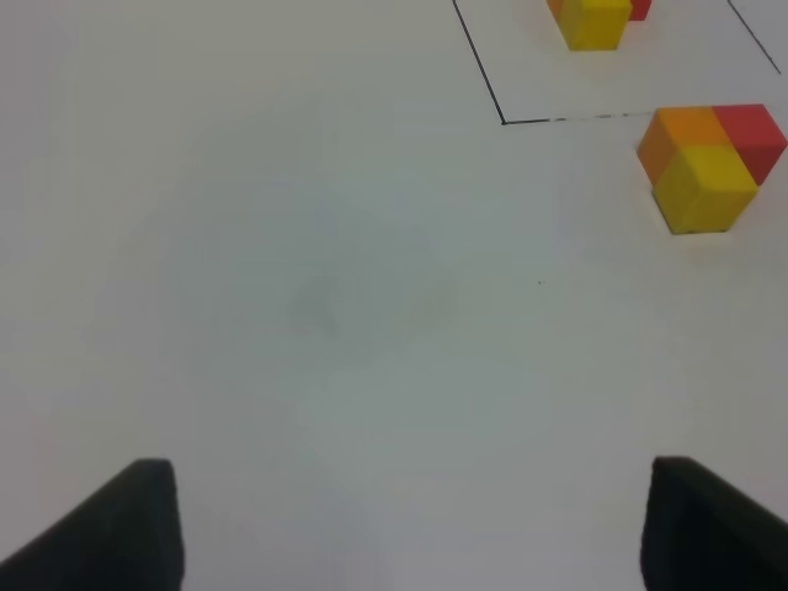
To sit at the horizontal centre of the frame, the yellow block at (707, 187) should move left.
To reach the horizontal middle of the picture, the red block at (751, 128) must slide left.
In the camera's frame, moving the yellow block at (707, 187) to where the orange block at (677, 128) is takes 0.5 cm left, 4.4 cm up and 3.6 cm forward.
